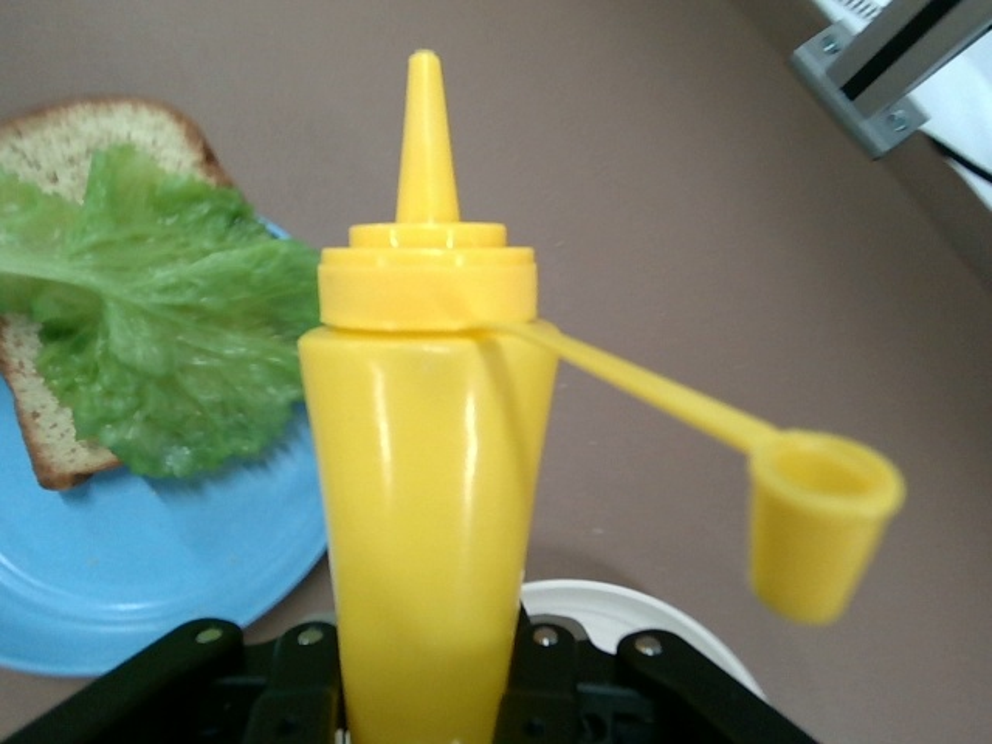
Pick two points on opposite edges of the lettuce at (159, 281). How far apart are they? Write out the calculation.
Real size ≈ 12.5 cm
Edge pixels: (159, 168), (159, 476)
Apparent size = 476 - 168 = 308 px
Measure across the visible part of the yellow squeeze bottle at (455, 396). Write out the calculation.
Real size ≈ 4.0 cm
Edge pixels: (311, 415), (552, 384)
Apparent size = √((552 - 311)² + (415 - 384)²) = 243 px
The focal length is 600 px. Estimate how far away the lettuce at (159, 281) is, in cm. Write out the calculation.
Depth = focal length × real size / apparent size = 600 × 12.5 / 308 = 24.4 cm
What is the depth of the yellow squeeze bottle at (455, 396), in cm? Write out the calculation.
Depth = focal length × real size / apparent size = 600 × 4.0 / 243 = 9.9 cm
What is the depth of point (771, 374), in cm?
32.0
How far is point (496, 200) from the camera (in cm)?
32.1
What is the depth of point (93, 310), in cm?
22.3
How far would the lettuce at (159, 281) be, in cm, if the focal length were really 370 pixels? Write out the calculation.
Depth = focal length × real size / apparent size = 370 × 12.5 / 308 = 15.0 cm
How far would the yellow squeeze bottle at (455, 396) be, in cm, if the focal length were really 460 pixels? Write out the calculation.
Depth = focal length × real size / apparent size = 460 × 4.0 / 243 = 7.6 cm
